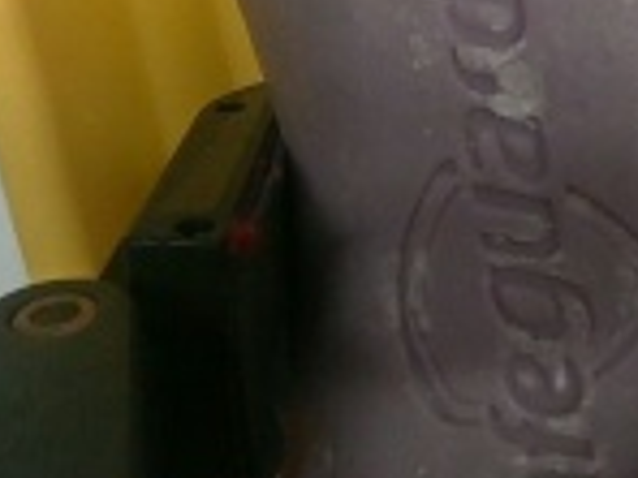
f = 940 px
Q: Estimate the camera's range to the point at (x=601, y=191). In centimeters, please.
A: 6.7 cm
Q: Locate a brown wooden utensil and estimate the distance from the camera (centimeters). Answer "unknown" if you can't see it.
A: unknown
Q: Now find how far the point at (x=355, y=467) is from the point at (x=372, y=79). In centimeters, please.
A: 3.4 cm
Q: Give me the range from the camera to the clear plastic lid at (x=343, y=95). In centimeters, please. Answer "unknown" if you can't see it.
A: unknown
Q: Distance of the purple soap bar at (x=506, y=45) from the lens? In centimeters, please. Answer "unknown" if you can't see it.
A: 6.3 cm
